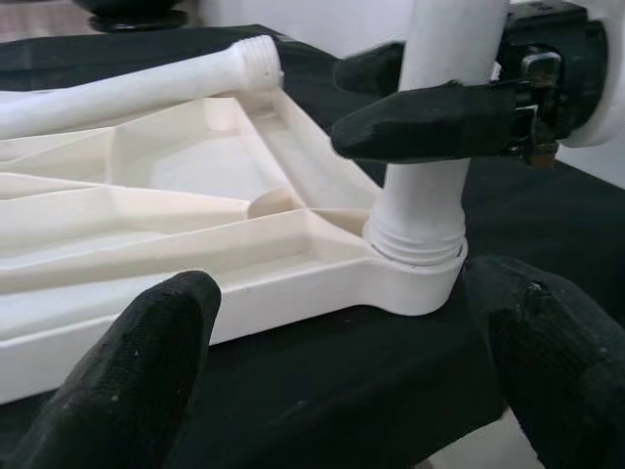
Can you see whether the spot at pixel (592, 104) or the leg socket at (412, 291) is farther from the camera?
leg socket at (412, 291)
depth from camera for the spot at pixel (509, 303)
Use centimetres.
7.8
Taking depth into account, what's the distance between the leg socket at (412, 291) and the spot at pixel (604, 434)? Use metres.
0.150
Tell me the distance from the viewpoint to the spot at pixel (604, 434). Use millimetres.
57
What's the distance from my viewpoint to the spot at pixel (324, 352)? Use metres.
0.195
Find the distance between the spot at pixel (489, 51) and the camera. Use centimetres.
14.5
